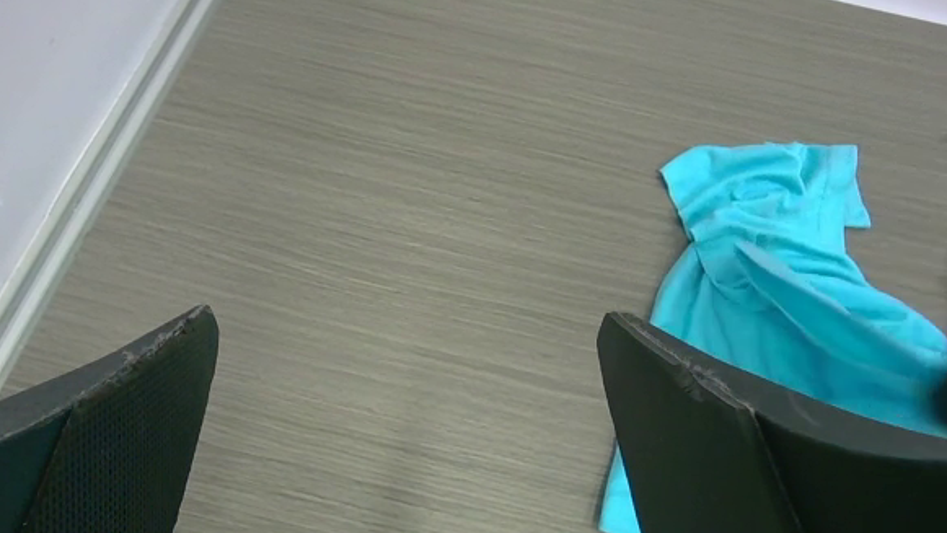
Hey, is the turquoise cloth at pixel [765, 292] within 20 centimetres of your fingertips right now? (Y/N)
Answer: N.
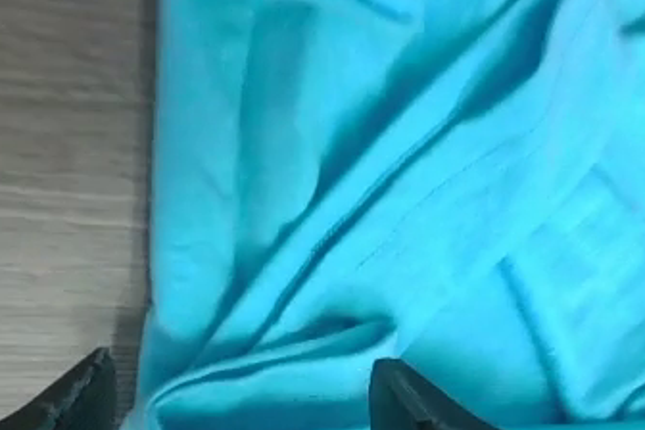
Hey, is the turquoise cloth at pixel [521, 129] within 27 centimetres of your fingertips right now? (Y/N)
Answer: Y.
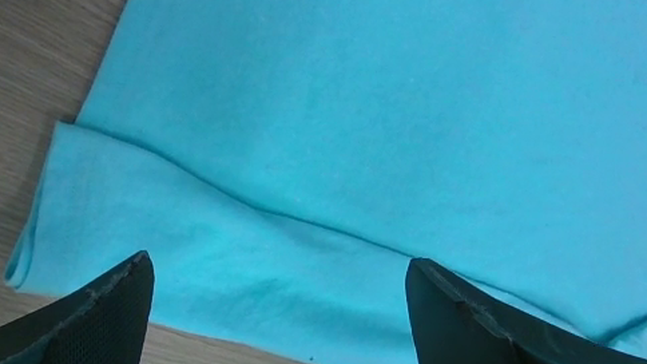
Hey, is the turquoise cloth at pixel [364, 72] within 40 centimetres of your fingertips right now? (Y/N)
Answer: Y.
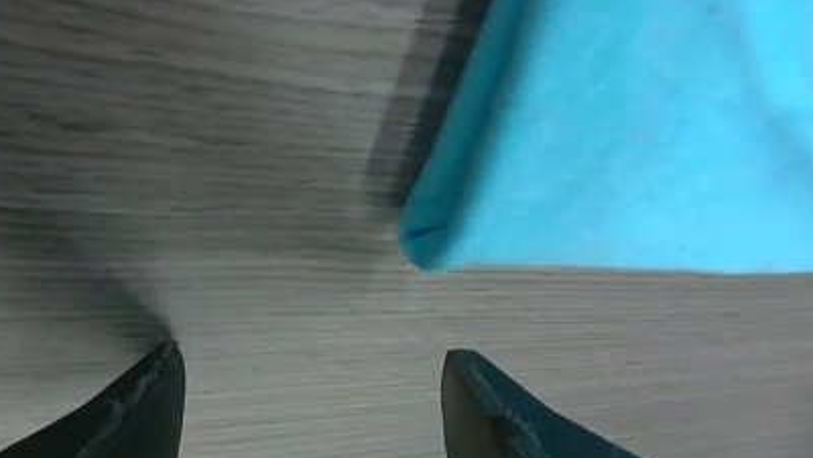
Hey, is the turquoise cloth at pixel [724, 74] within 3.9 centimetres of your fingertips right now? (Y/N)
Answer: N.
